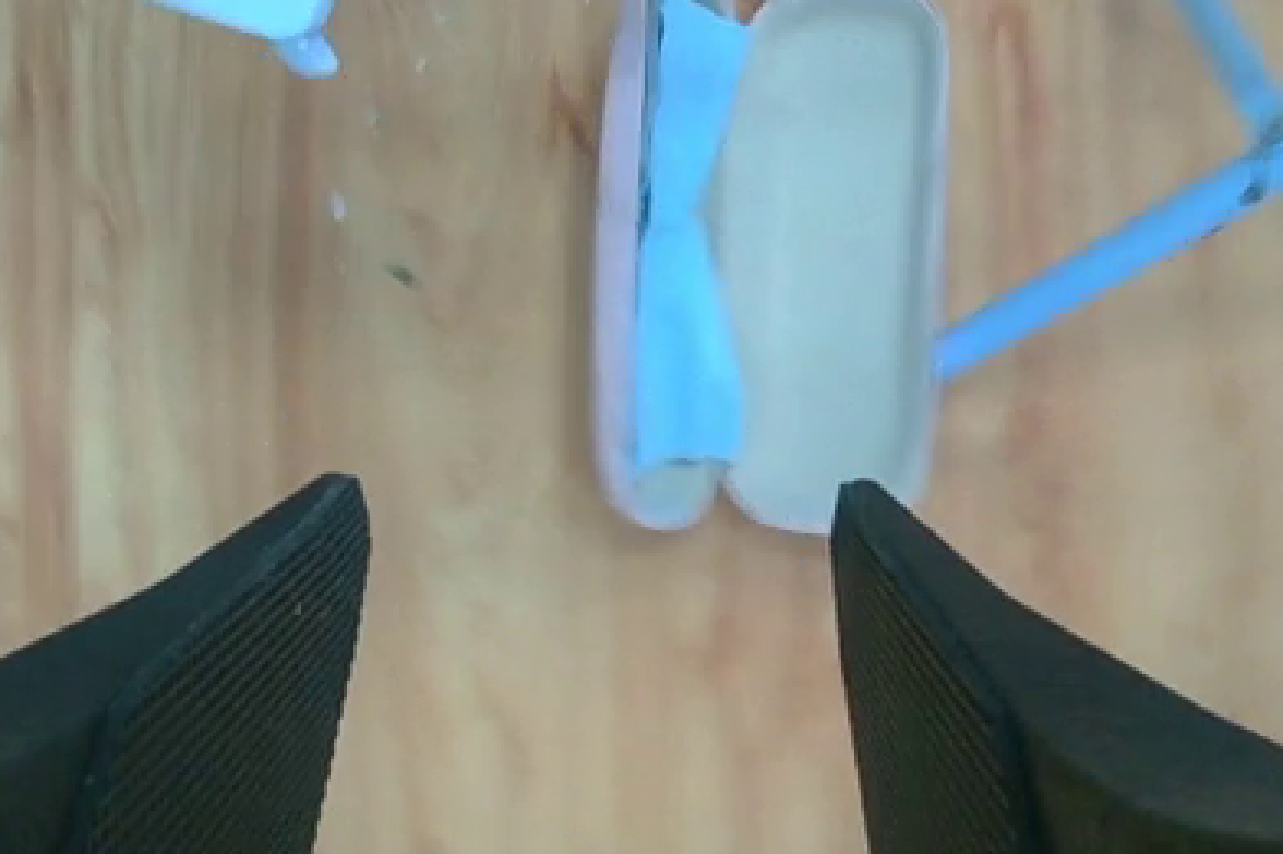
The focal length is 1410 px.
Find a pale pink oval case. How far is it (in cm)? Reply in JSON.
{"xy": [819, 211], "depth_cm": 42.1}
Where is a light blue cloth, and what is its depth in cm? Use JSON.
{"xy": [685, 341], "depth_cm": 40.1}
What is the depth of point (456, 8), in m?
0.398
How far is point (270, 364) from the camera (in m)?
0.375
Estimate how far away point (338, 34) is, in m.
0.385
